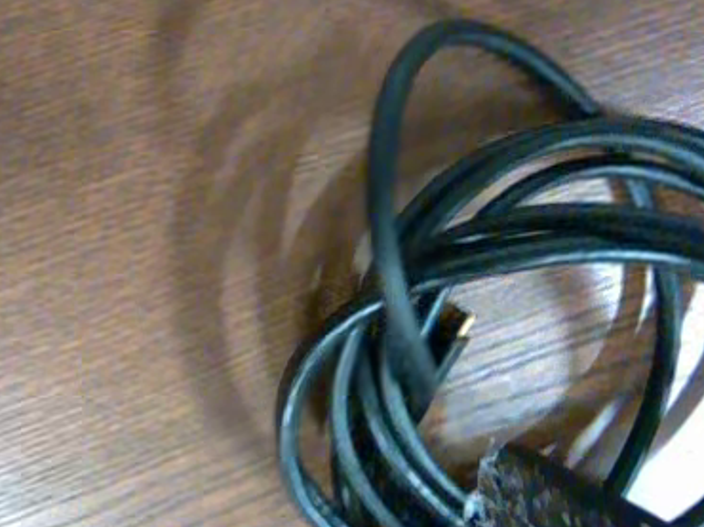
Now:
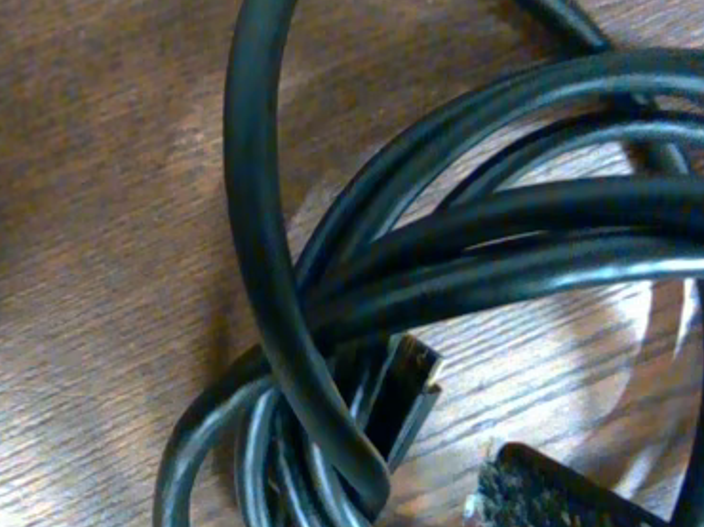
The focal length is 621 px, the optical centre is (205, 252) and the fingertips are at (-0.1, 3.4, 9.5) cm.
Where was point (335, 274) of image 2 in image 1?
[408, 254]
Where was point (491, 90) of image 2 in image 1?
[517, 139]
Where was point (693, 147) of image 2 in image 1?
[656, 184]
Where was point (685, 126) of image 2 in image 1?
[649, 170]
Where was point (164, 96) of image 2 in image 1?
[294, 128]
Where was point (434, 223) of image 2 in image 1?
[473, 225]
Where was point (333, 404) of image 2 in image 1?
[407, 332]
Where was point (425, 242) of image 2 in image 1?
[467, 236]
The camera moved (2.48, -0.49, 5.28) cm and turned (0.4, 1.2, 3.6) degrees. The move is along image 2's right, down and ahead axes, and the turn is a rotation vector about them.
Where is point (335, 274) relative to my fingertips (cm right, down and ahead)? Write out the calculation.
Same point in image 1: (408, 254)
Lens distortion: small
Without the rotation = (408, 254) rotated by (-0.4, -1.2, -3.6) degrees = (394, 246)
Parallax in x = 394 - 335 = 59 px
Pixels from centre = 394 - 205 = 189 px
Depth = (focal length · move right - pixels from centre · move ahead) / parallax = (621 · 2.48 - 189 · 5.28) / 59 = (1540.08 - 997.92) / 59 = 542.16 / 59 = 9.2 cm
Right of the camera = (x - centre x) · depth / focal length = (335 - 205) · 9.2 / 621 = 1.9 cm
Down from the camera = (y - centre y) · depth / focal length = (274 - 252) · 9.2 / 621 = 0.3 cm
Offset = (right, down, depth) - fingertips = (1.9, 0.3, 9.2) - (-0.1, 3.4, 9.5) = (2.0, -3.1, -0.3) cm
Would closing now pinch that exact spot? no
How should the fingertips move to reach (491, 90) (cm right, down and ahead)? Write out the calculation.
Same point in image 1: (517, 139)
Lens distortion: small
Without the rotation = (517, 139) rotated by (-0.4, -1.2, -3.6) degrees = (493, 126)
Parallax in y = 126 - 90 = 36 px
Pixels from centre = 126 - 252 = -126 px
Depth = (focal length · move down - pixels from centre · move ahead) / parallax = (621 · (-0.49) - (-126) · 5.28) / 36 = (-304.29 - (-665.28)) / 36 = 360.99 / 36 = 10.0 cm
Right of the camera = (x - centre x) · depth / focal length = (491 - 205) · 10.0 / 621 = 4.6 cm
Down from the camera = (y - centre y) · depth / focal length = (90 - 252) · 10.0 / 621 = -2.6 cm
Offset = (right, down, depth) - fingertips = (4.6, -2.6, 10.0) - (-0.1, 3.4, 9.5) = (4.7, -6.0, 0.5) cm
Would closing now pinch that exact spot? no
